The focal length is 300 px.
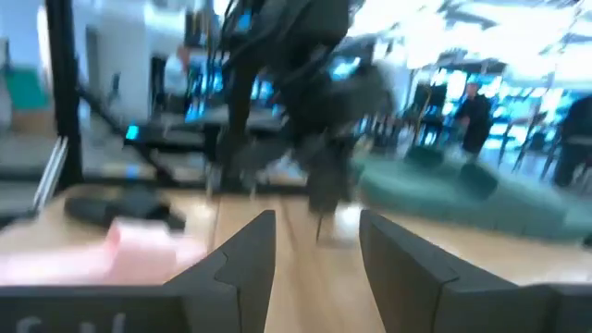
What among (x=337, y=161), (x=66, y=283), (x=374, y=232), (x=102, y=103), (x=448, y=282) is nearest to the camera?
(x=448, y=282)

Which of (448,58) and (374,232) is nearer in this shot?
(374,232)

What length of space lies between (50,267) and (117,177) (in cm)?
39.3

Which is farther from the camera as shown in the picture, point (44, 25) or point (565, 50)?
point (565, 50)

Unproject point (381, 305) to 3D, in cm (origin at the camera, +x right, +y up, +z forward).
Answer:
(2.6, -4.0, 8.7)

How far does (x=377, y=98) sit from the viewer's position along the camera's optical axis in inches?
10.54

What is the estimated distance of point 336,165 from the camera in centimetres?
30.5

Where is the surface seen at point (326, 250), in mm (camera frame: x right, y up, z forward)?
(57, -145, 533)

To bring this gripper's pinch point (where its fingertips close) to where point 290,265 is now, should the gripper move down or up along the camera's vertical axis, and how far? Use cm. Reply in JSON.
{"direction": "down", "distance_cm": 13.5}

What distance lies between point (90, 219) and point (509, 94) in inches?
182.59

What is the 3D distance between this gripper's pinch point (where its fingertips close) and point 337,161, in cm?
20.0

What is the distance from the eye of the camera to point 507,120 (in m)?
3.863

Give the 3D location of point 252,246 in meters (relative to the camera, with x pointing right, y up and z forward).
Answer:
(-0.010, -0.019, 0.075)

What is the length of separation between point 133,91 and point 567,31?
18.817 ft

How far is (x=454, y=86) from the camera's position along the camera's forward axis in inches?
151.97

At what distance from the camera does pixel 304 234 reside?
1.923 ft

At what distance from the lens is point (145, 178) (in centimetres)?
74.4

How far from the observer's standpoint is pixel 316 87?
0.881 ft

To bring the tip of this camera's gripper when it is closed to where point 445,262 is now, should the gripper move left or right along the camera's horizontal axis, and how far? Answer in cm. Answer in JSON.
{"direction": "right", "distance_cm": 2.4}

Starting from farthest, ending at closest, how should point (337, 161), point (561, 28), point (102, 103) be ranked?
point (561, 28) → point (102, 103) → point (337, 161)

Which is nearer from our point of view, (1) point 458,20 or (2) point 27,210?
(2) point 27,210

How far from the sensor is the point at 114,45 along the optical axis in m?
4.273

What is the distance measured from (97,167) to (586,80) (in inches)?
199.20

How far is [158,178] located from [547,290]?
793 mm

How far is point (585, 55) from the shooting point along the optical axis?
3568 millimetres

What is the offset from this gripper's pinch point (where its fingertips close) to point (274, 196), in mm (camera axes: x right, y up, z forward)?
(-61, -53, 663)

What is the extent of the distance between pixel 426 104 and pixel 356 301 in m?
4.036
